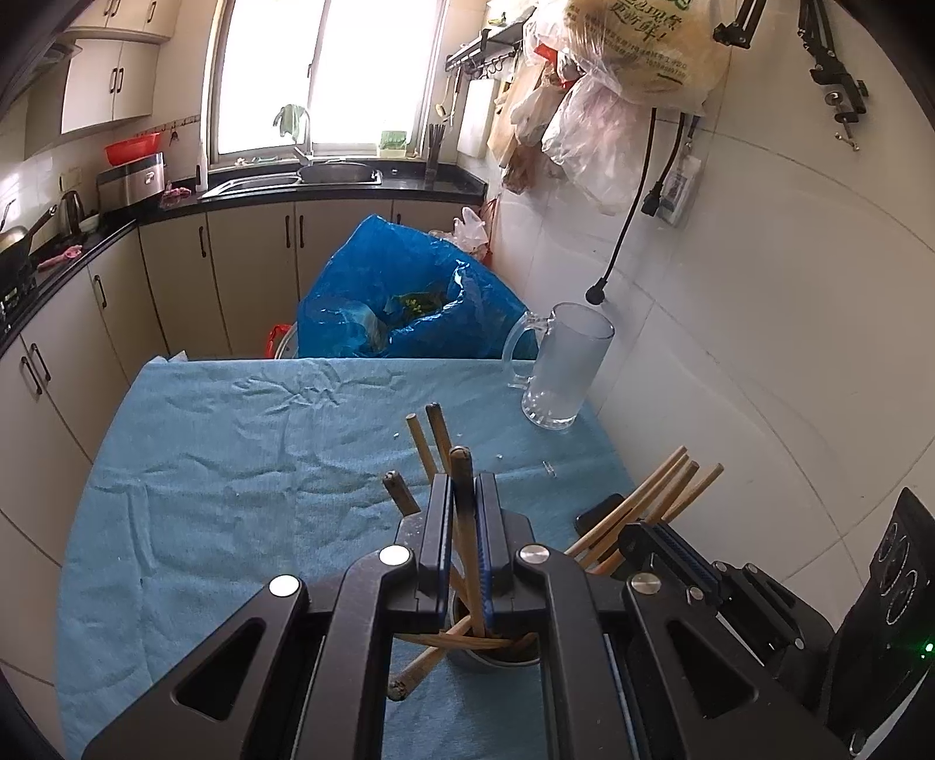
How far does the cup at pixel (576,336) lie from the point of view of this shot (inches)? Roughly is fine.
Maybe 15 inches.
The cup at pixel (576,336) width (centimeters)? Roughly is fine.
I'd put it at 12 centimeters.
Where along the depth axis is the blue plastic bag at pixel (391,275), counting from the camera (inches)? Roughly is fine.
That's 28 inches.
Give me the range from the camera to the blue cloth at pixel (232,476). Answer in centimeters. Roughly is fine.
32 centimeters.
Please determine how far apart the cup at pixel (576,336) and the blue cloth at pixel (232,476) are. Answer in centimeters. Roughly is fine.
Best guess: 41 centimeters.
